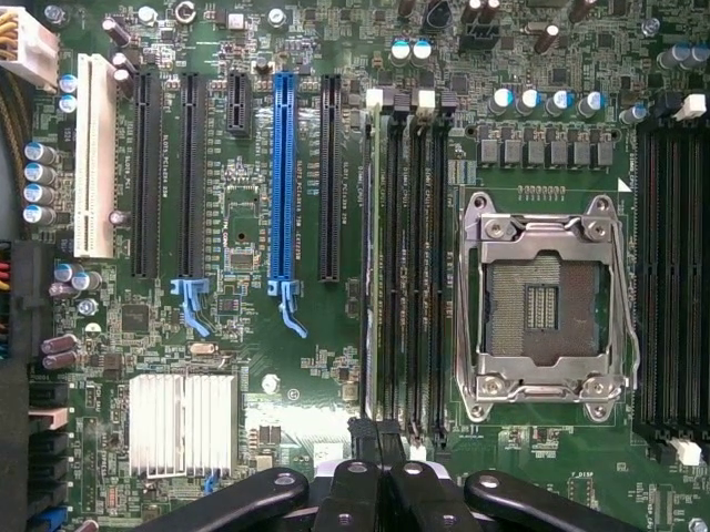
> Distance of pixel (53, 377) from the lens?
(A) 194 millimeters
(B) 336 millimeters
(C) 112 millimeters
A
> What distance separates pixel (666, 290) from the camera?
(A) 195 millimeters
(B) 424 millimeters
A
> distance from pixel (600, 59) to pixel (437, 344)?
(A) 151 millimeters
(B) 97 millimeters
A
